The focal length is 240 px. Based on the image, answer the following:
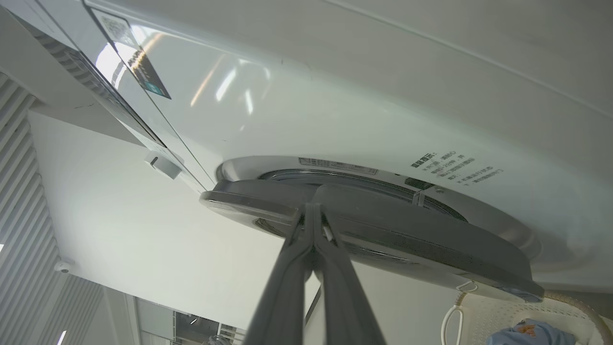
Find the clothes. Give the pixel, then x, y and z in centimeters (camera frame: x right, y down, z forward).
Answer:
(527, 333), at (38.5, 28.3, 38.1)

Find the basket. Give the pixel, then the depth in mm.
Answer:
(479, 316), 487 mm

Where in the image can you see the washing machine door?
(407,225)

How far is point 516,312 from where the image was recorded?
472 mm

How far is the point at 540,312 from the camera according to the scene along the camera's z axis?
1.401 feet
